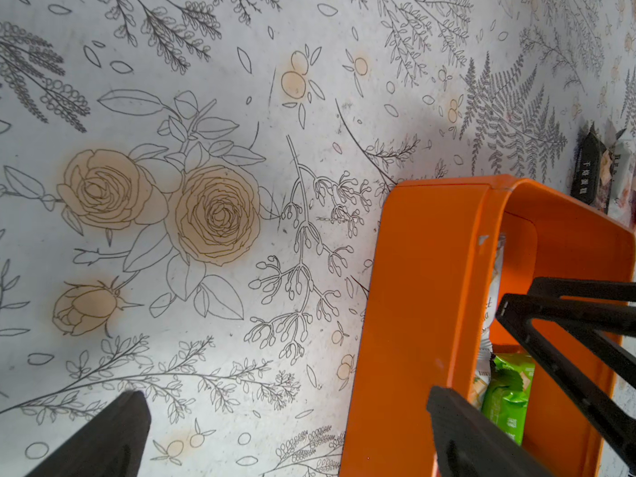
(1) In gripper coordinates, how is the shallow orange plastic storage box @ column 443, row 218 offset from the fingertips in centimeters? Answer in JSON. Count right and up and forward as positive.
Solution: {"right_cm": 7.5, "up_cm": 2.9, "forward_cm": 6.5}
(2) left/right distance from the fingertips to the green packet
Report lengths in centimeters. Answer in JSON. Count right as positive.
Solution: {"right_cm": 14.3}
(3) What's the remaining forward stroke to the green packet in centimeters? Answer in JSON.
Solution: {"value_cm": 6.3}
